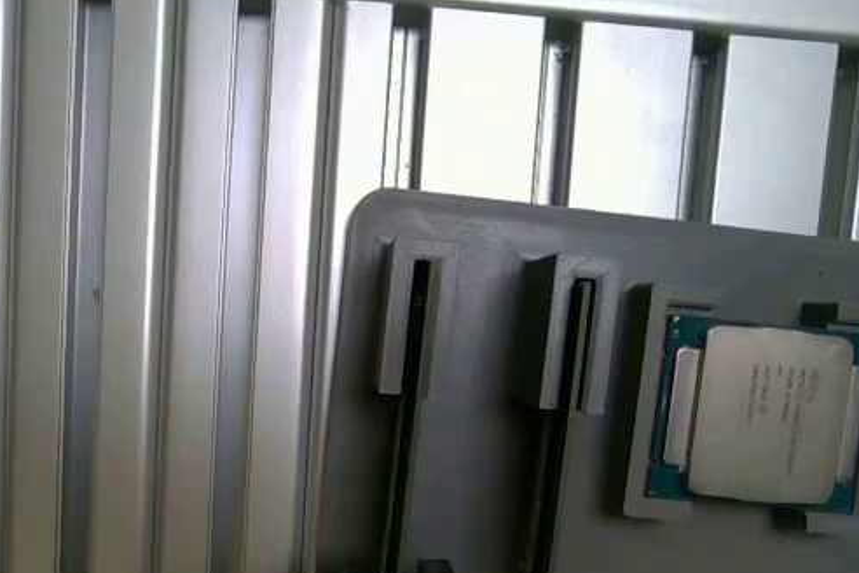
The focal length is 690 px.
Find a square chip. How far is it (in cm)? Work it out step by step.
Location: (760, 402)
Opposite edges: (755, 501), (769, 327)
Size in the image = √((769 − 755)² + (501 − 327)²) = 175 px
Physical size ≈ 4.2 cm
Depth = focal length × physical size / size in the image = 690 × 4.2 / 175 = 16.6 cm
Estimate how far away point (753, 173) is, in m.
0.182
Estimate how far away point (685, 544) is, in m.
0.180
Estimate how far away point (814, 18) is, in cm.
18.1
